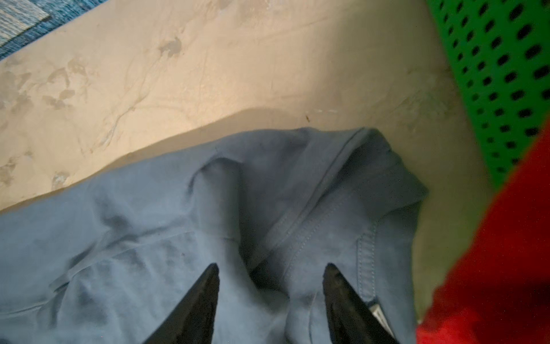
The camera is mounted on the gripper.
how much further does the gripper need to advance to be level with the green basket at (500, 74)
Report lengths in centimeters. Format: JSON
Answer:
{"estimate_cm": 3.0}
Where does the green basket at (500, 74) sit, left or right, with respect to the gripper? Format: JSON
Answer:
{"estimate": "right"}
